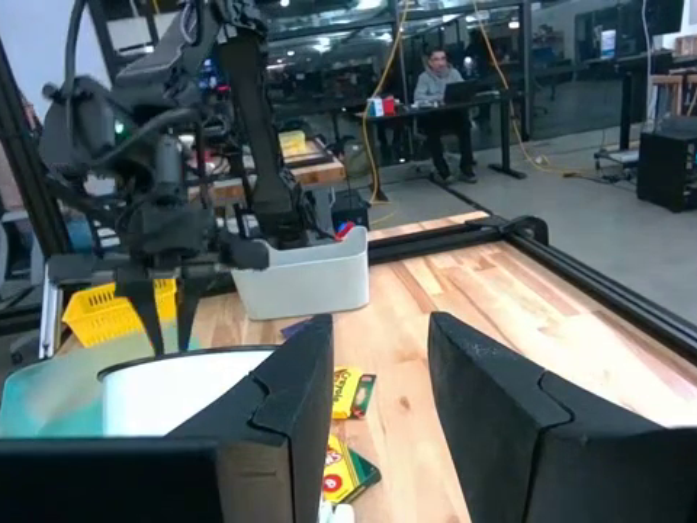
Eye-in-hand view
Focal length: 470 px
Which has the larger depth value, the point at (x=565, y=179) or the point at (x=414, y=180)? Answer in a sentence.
Looking at the point at (x=565, y=179) and the point at (x=414, y=180), the one further back is the point at (x=414, y=180).
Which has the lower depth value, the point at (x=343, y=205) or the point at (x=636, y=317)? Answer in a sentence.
In the comparison between the point at (x=343, y=205) and the point at (x=636, y=317), the closer to the camera is the point at (x=636, y=317).
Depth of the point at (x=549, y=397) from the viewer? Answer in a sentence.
The depth of the point at (x=549, y=397) is 0.2 feet.
